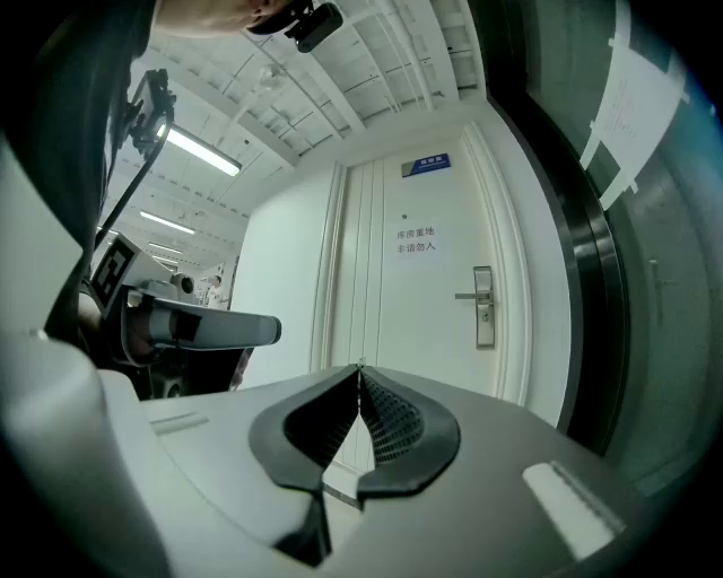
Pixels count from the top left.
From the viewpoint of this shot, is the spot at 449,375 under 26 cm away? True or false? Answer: False
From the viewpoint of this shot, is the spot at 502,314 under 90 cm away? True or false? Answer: True
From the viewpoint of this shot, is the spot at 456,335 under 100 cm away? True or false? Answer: True
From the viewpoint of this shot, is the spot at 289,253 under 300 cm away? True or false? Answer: True
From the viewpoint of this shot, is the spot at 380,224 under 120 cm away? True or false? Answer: True
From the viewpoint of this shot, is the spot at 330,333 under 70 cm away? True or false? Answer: False
